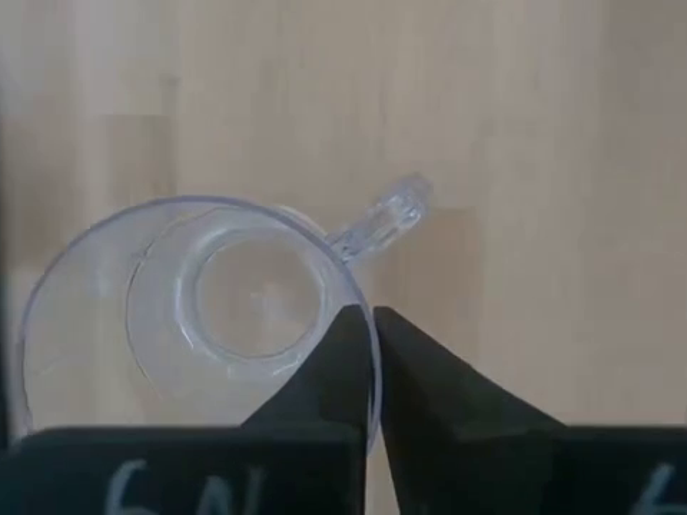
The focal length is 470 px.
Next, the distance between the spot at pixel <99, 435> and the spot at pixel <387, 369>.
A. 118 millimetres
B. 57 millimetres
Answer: B.
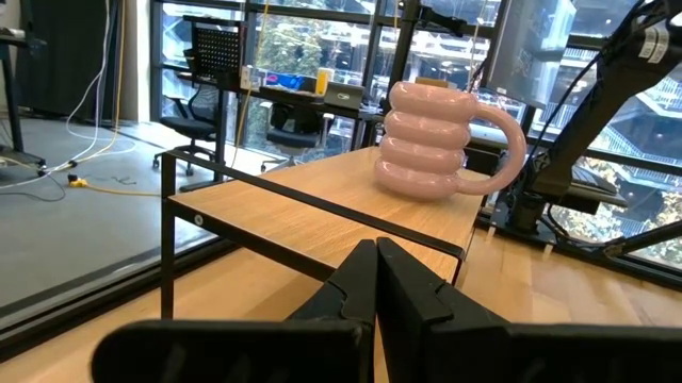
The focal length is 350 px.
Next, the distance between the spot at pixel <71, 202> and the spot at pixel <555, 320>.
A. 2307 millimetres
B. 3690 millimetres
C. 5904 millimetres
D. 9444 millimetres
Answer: A.
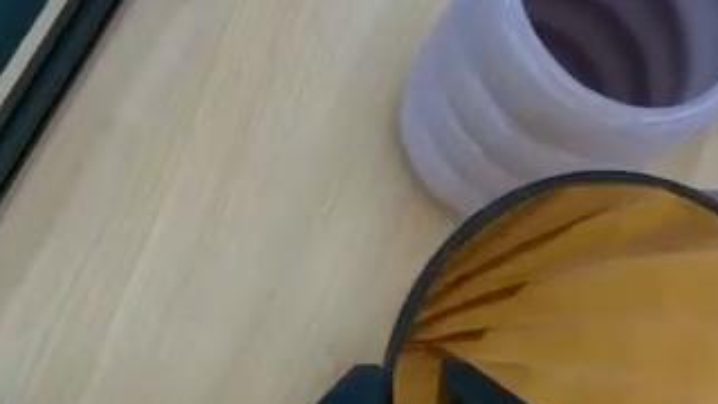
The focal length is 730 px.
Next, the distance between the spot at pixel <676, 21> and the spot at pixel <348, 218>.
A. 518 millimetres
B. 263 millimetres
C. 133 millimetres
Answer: C.
